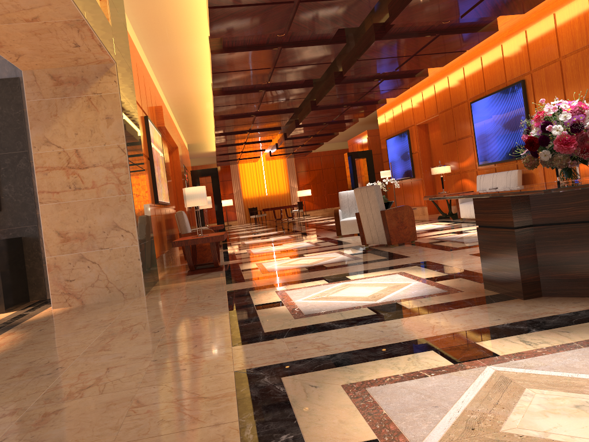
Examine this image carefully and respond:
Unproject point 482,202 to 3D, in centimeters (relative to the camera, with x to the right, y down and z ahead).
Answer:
(141, 1, 383)

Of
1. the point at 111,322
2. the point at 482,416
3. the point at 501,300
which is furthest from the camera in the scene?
the point at 111,322

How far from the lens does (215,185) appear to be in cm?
1868

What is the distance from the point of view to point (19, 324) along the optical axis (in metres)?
5.08

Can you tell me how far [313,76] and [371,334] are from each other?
25.2 feet

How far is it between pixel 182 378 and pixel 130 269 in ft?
11.4

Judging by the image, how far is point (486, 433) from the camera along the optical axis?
172cm

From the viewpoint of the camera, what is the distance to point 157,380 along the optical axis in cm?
274

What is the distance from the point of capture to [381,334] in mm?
3066

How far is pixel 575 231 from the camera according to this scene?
333 cm

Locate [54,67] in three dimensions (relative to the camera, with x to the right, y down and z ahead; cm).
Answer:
(-275, -152, 583)

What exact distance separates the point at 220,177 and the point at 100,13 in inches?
982

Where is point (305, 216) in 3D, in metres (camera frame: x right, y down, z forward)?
(0.63, 0.90, 28.56)

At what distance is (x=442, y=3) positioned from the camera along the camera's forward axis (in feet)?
22.7

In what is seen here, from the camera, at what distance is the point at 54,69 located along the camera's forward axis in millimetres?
5851

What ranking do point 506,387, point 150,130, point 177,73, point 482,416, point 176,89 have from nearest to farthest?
point 482,416
point 506,387
point 150,130
point 177,73
point 176,89

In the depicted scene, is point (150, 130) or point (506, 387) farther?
point (150, 130)

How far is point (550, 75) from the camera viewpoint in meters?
8.77

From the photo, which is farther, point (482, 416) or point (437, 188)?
point (437, 188)

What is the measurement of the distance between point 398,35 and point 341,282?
4.91 m

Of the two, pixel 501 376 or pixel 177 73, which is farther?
pixel 177 73

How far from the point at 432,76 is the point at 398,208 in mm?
6876

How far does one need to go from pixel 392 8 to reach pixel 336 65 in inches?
219
